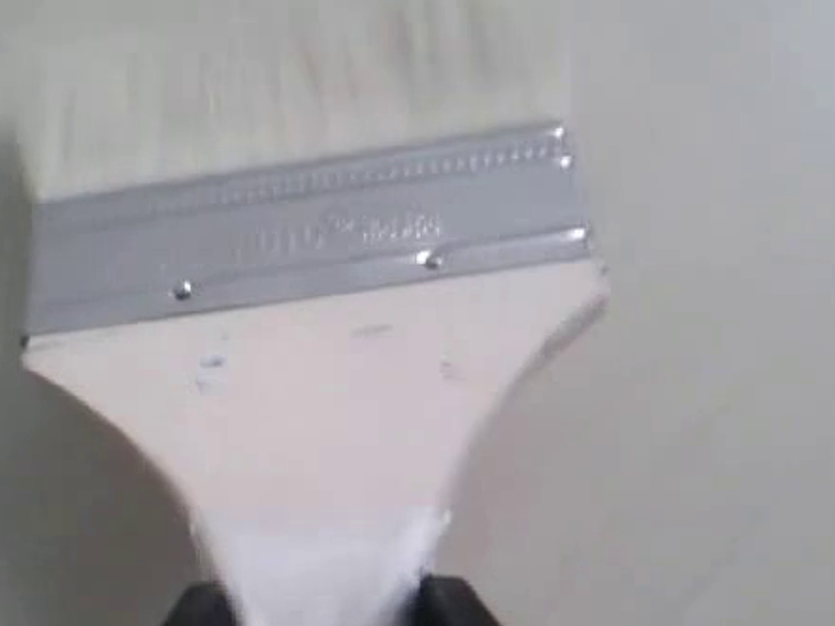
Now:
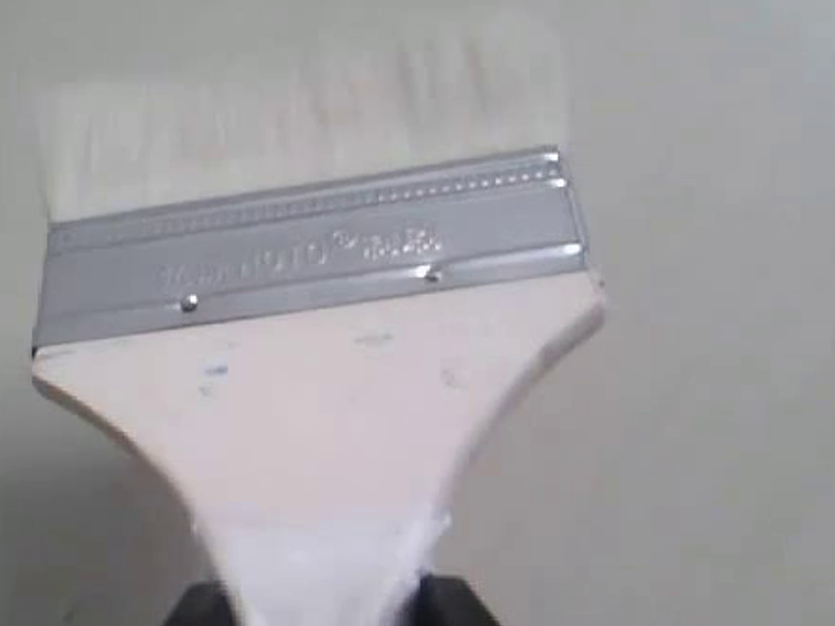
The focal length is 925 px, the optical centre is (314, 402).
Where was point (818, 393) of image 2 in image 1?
out of view
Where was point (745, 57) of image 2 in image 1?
out of view
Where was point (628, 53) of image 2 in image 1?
[725, 92]
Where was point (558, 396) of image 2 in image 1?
[580, 521]
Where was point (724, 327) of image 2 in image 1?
[805, 463]
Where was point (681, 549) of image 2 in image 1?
out of view
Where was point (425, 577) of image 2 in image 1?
on the gripper
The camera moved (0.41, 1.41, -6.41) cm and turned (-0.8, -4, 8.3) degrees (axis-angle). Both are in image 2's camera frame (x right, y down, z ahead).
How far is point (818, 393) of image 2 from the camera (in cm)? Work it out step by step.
Match in image 1: out of view, so can't triangulate
Depth ≈ 23.7 cm
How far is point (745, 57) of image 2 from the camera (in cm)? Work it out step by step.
Match in image 1: out of view, so can't triangulate
Depth ≈ 24.8 cm
